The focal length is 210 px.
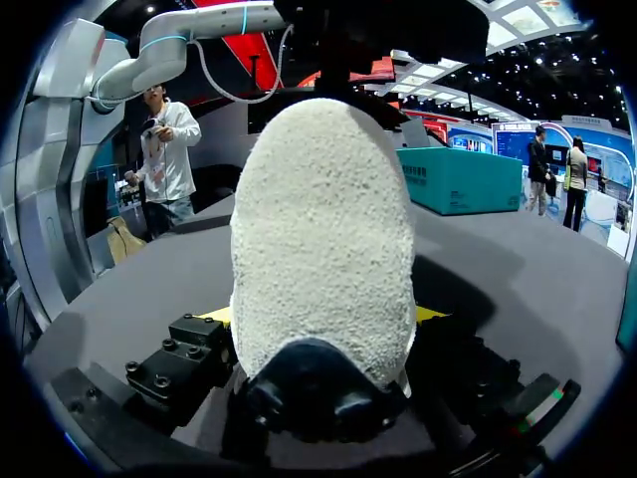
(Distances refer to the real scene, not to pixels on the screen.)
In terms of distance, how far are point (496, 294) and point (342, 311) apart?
0.594 ft

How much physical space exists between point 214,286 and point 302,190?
0.598 ft

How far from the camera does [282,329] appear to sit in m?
0.06

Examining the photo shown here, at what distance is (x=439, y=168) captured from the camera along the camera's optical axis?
1.231ft

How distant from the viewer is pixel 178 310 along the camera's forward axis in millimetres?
153

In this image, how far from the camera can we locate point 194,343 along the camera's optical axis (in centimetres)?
6.3

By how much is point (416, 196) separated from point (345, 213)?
0.49 m

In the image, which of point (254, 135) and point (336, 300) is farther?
point (254, 135)

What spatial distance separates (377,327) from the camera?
0.199ft

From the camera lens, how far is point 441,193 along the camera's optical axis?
0.38 metres

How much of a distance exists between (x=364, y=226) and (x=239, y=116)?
2899mm

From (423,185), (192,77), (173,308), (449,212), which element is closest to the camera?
(173,308)

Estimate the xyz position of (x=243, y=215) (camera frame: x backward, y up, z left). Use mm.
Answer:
(-70, 5, 28)

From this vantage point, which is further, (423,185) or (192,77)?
(192,77)

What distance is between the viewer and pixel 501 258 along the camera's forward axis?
0.20 metres

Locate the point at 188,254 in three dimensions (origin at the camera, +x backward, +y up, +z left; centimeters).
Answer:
(-27.5, -3.8, 20.6)

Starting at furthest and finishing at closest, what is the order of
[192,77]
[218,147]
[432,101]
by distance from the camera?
[432,101]
[192,77]
[218,147]

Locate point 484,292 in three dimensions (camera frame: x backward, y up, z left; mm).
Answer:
(-150, -59, -152)

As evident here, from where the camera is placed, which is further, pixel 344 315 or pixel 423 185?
pixel 423 185

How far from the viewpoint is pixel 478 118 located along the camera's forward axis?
4659 mm

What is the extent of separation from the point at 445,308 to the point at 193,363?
0.17 meters

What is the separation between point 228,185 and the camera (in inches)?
98.17
